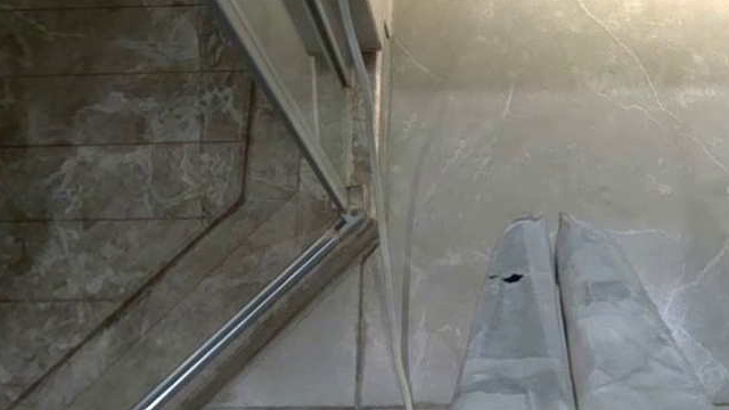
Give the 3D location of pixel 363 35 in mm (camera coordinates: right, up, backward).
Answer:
(1, 153, -705)

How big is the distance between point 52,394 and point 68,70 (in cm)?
32.5

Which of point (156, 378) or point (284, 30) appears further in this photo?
point (156, 378)

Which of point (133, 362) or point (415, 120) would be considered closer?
point (133, 362)

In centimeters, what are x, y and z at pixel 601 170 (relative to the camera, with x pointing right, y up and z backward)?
(23.0, 3.4, -70.0)

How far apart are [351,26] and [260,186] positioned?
173mm

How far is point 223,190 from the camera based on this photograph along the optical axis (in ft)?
2.41

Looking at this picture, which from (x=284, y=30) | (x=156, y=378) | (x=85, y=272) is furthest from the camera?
(x=85, y=272)

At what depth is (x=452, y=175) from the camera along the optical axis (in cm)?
72.6

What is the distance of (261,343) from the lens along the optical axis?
0.68m

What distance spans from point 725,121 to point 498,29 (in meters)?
0.25

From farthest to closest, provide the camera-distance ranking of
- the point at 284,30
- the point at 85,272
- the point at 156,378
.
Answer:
the point at 85,272
the point at 156,378
the point at 284,30

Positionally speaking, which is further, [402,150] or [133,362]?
[402,150]

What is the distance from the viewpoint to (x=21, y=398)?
2.258ft

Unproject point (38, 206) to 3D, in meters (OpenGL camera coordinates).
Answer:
(-0.302, -0.005, -0.753)

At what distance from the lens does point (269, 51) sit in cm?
48.2

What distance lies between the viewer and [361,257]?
0.70 m

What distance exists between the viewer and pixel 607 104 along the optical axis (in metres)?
0.72

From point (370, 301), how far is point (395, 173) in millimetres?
131

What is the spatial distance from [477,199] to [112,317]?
351 millimetres

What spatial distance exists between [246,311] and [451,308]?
0.18 m

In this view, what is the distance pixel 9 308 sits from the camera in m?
0.72

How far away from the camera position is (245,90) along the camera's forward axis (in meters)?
0.77
